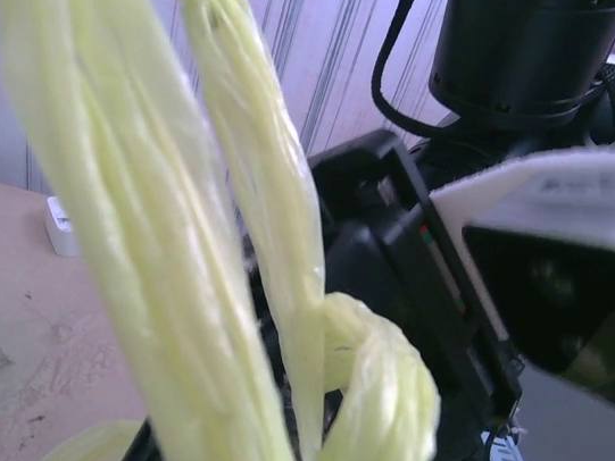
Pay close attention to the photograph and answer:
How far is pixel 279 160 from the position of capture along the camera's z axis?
0.08 m

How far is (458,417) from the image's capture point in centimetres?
12.0

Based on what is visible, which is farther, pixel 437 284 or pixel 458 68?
pixel 458 68

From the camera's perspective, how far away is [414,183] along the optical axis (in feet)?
0.38

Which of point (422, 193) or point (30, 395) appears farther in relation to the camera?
point (30, 395)

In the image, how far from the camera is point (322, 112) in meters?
0.68

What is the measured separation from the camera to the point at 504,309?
3.94 inches

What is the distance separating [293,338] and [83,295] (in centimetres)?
50.8

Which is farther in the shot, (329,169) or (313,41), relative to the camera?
(313,41)

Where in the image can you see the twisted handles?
(241, 258)

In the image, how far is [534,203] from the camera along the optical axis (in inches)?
3.35

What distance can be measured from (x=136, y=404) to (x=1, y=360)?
0.14 m

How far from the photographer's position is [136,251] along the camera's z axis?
0.06 metres

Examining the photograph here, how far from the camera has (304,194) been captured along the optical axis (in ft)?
0.26

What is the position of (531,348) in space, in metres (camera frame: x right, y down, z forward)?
(0.051, 0.027, 0.100)

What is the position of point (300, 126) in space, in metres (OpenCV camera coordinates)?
(-0.011, -0.159, 0.685)

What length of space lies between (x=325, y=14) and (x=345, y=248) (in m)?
0.59

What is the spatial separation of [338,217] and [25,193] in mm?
685
